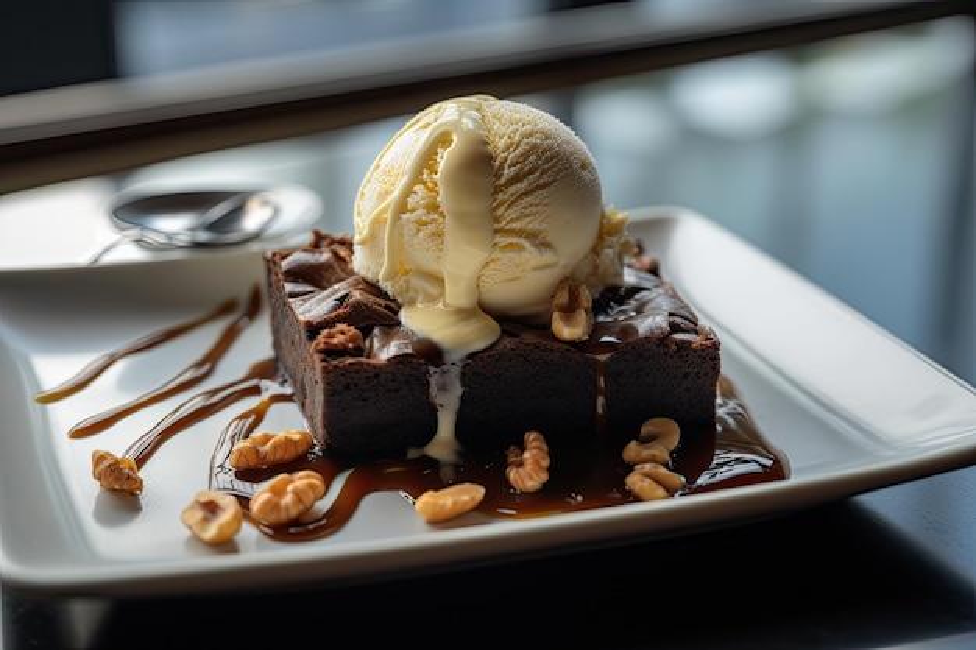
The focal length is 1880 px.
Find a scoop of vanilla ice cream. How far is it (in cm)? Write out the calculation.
Location: (482, 220)
Edge pixels: (357, 248), (601, 195)
Size in the image = √((601 - 357)² + (248 - 195)²) = 250 px
Real size ≈ 5.0 cm
Depth = focal length × real size / size in the image = 1880 × 5.0 / 250 = 37.6 cm
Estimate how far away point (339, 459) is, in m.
0.370
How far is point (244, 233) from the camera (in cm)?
48.3
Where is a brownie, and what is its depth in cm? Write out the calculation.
Location: (496, 381)
Edge pixels: (275, 349), (717, 377)
Size in the image = √((717 - 275)² + (377 - 349)²) = 443 px
Real size ≈ 8.9 cm
Depth = focal length × real size / size in the image = 1880 × 8.9 / 443 = 37.8 cm
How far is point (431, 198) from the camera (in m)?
0.377
